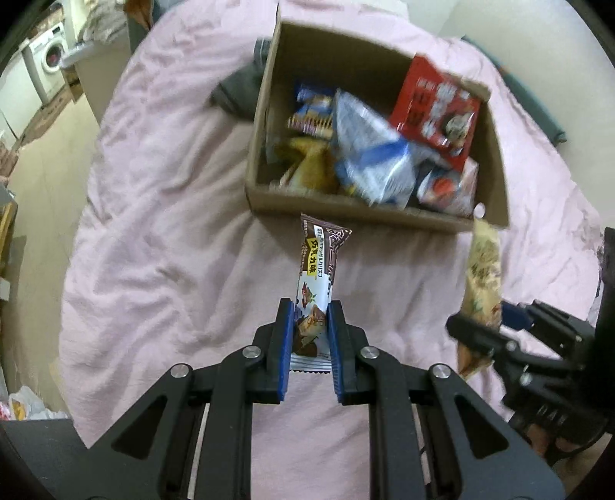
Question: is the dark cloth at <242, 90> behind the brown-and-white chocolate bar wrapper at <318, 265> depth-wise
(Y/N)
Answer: Y

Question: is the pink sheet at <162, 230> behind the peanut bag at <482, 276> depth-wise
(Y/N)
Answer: Y

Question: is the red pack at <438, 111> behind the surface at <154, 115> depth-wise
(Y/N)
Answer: N

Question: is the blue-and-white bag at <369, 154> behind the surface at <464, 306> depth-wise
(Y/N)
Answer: Y

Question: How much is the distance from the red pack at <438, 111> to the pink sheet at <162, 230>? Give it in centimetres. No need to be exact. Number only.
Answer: 29

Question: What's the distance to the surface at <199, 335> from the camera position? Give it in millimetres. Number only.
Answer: 173

